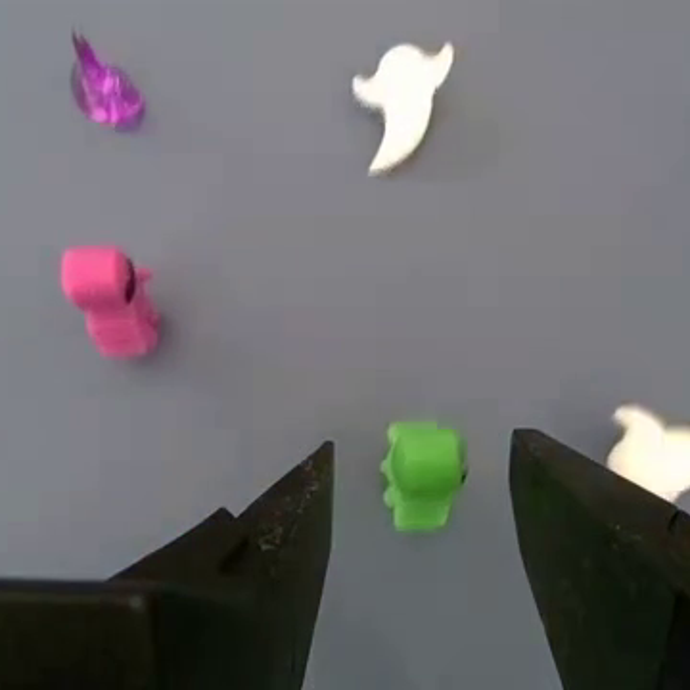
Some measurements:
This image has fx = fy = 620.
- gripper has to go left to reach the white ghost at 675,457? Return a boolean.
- False
